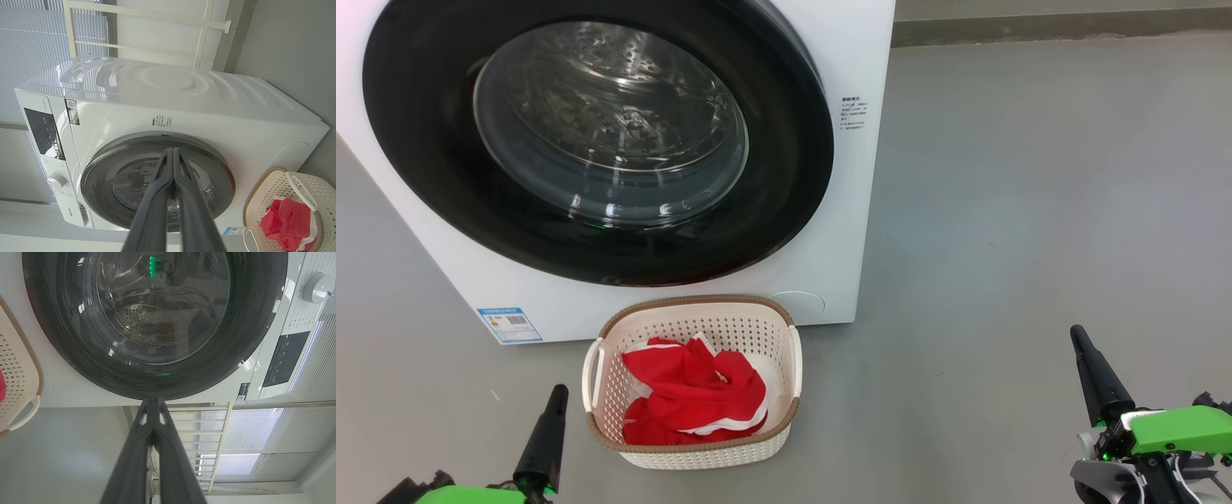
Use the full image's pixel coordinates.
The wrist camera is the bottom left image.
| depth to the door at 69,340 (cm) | 37 |
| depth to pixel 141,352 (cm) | 46 |
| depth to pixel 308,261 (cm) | 35 |
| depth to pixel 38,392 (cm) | 42 |
